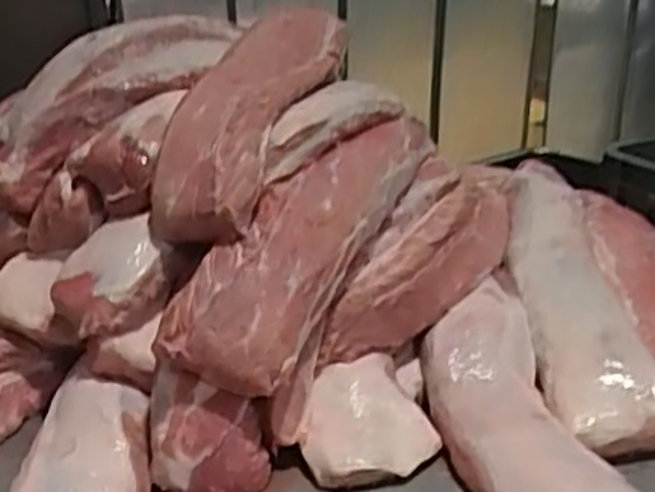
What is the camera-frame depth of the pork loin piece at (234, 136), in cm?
103.6
